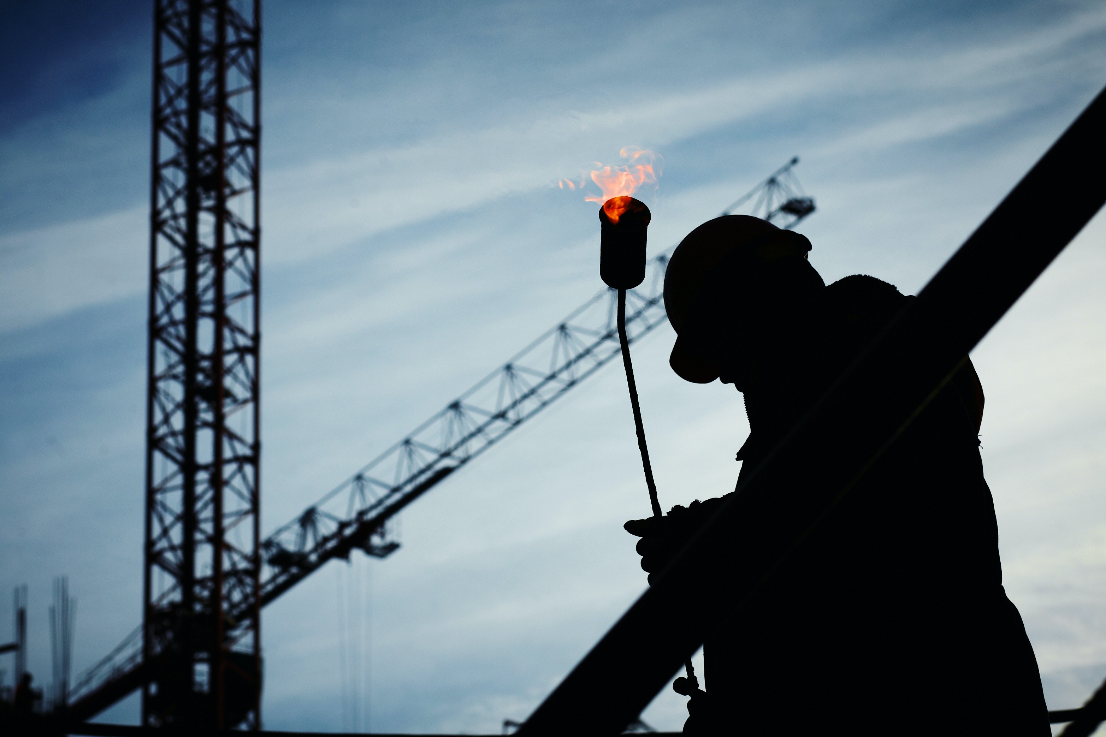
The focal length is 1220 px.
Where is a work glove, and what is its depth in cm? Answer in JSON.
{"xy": [668, 533], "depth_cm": 173.4}
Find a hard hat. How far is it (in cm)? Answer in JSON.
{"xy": [705, 264], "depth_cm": 206.1}
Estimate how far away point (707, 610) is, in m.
1.081
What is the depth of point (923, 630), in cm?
159.3
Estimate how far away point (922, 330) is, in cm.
107.9
